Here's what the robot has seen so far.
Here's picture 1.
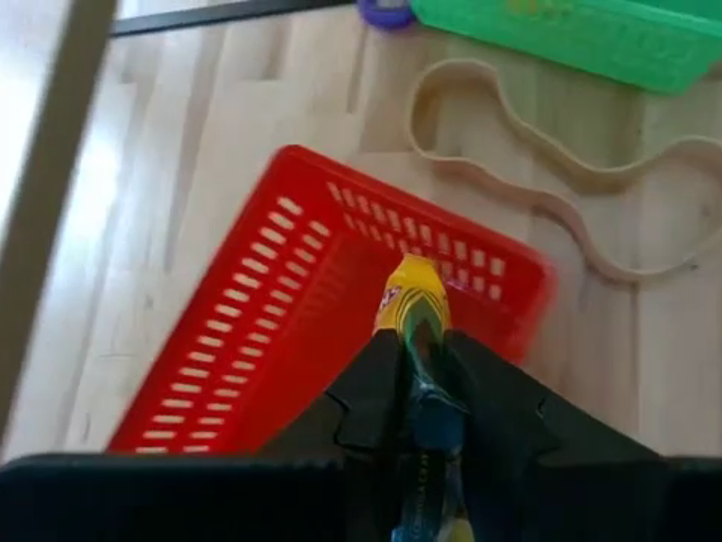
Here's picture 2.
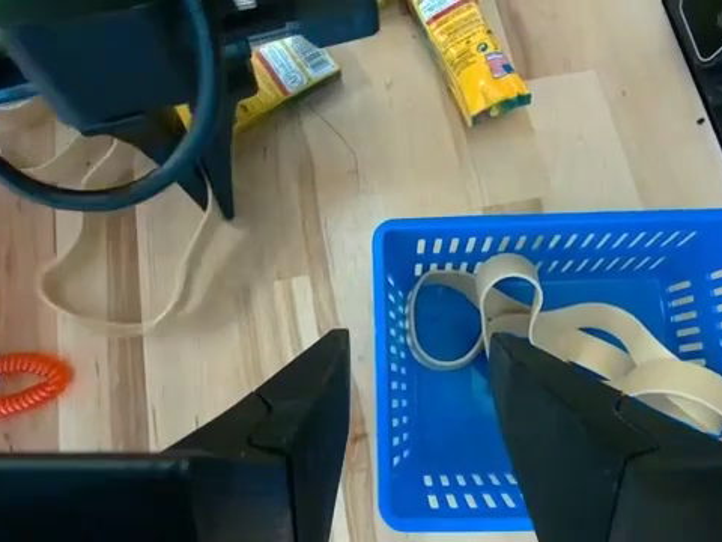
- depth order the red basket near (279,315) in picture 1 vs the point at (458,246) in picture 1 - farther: the red basket near (279,315) in picture 1
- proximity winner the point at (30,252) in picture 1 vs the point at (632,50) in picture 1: the point at (632,50) in picture 1
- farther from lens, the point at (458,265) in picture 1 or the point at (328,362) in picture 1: the point at (328,362) in picture 1
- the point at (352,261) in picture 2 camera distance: 0.25 m
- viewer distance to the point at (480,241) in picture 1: 0.16 m
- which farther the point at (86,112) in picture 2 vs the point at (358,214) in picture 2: the point at (358,214) in picture 2
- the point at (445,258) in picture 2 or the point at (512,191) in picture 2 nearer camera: the point at (445,258) in picture 2
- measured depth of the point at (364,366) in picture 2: 0.24 m
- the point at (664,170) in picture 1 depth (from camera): 0.19 m
